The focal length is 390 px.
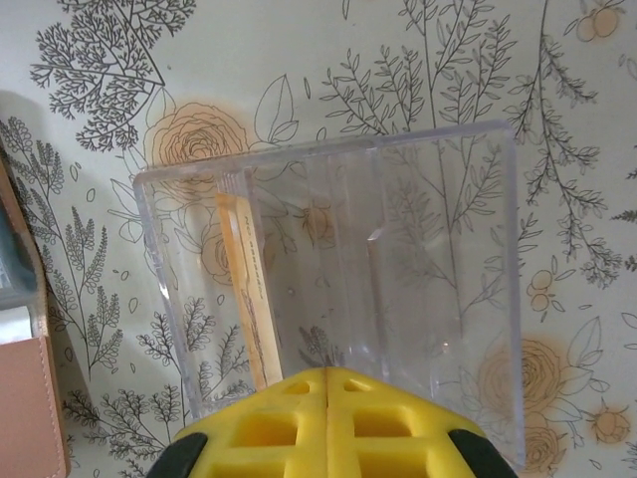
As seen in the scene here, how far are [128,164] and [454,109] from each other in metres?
0.130

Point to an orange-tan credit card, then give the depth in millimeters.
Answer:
[250,289], 156 millimeters

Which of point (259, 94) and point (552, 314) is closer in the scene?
point (259, 94)

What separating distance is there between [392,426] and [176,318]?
0.120 metres

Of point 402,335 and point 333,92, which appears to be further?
point 402,335

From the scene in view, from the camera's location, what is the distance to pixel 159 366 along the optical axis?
0.557 ft

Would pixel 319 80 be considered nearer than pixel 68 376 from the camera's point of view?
Yes

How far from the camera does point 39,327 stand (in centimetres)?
15.3

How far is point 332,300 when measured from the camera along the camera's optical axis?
0.167 m

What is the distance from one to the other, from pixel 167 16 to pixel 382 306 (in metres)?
0.141

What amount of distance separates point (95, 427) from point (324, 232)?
13.7 cm

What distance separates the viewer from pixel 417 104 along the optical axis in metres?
0.152

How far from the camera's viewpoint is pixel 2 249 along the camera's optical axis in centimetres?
14.3

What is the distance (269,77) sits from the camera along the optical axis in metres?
0.147

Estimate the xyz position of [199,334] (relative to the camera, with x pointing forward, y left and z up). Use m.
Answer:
(0.167, 0.053, -0.041)

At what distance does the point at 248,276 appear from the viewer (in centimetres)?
15.4

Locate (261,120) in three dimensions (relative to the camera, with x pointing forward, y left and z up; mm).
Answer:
(150, 23, 46)

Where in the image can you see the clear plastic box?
(398, 250)

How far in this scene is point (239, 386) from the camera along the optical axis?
174 mm
